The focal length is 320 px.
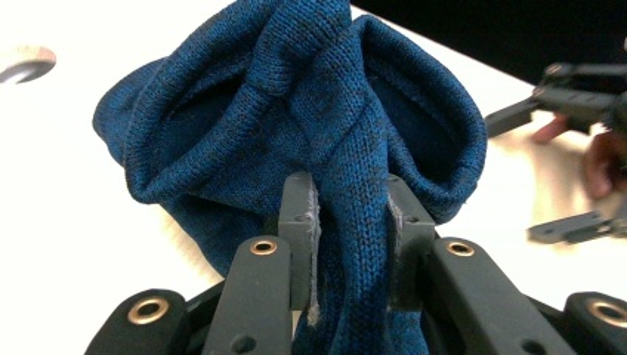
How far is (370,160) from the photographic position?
8.7cm

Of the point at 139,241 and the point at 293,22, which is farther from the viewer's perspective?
the point at 139,241

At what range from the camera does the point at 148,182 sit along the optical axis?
11.1 cm

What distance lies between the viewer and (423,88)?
0.352ft

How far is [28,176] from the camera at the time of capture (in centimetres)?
19.8

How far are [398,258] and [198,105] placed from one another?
81mm

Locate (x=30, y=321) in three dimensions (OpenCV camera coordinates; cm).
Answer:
(-14.1, 7.2, 15.9)

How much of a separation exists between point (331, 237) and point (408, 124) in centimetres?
5.2

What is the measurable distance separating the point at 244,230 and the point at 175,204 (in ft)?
0.112

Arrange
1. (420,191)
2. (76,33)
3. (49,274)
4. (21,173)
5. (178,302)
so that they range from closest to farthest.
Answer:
(178,302) < (420,191) < (49,274) < (21,173) < (76,33)

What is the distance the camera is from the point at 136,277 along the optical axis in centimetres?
17.8

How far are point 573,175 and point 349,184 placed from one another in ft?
0.977

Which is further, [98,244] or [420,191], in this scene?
[98,244]

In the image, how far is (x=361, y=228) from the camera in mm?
83

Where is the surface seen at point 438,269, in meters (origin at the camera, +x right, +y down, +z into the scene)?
(0.026, 0.019, 0.066)

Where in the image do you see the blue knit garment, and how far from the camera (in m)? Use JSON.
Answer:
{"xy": [296, 126], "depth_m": 0.101}

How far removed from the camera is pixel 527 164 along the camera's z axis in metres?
0.281

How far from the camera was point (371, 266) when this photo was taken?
81 mm
